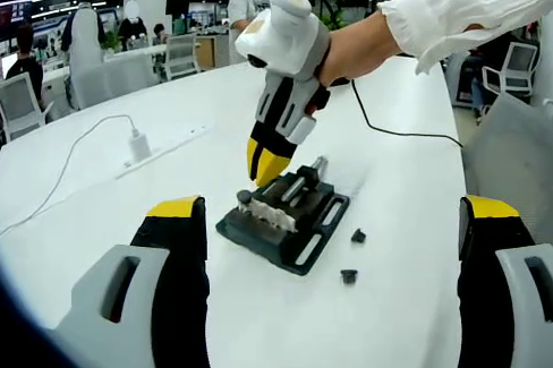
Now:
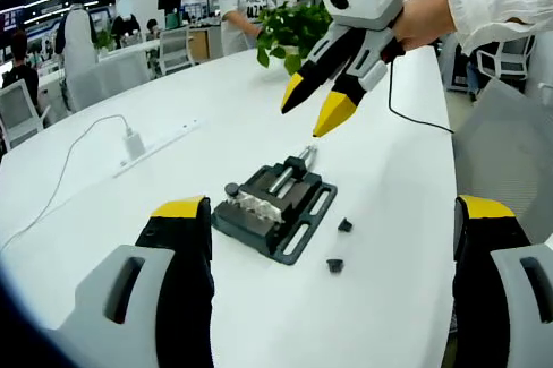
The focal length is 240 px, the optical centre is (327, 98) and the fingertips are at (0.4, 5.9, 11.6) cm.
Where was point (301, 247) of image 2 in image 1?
[314, 257]
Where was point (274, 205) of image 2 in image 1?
[288, 214]
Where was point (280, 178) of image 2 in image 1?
[292, 187]
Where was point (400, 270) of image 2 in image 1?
[414, 281]
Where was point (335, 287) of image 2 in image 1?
[348, 298]
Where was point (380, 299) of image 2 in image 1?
[394, 310]
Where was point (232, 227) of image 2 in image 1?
[243, 235]
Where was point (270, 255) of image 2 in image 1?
[282, 264]
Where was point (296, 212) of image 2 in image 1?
[309, 222]
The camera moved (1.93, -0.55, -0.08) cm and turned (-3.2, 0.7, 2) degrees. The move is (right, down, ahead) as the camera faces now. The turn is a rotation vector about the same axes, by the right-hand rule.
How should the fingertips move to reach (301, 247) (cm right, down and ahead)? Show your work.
Match in image 1: (314, 257)
Lens distortion: too large to triangulate
Depth ≈ 24.6 cm
Right of the camera ≈ -3.1 cm
Down from the camera ≈ 17.8 cm
Offset = (right, down, depth) - fingertips = (-3.1, 17.8, 24.6) - (0.4, 5.9, 11.6) = (-3.5, 11.9, 13.0) cm
Between the fingers? no
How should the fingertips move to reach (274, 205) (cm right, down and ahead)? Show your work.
Match in image 1: (288, 214)
Lens distortion: too large to triangulate
Depth ≈ 26.4 cm
Right of the camera ≈ -6.4 cm
Down from the camera ≈ 12.9 cm
Offset = (right, down, depth) - fingertips = (-6.4, 12.9, 26.4) - (0.4, 5.9, 11.6) = (-6.8, 7.0, 14.8) cm
Between the fingers? no
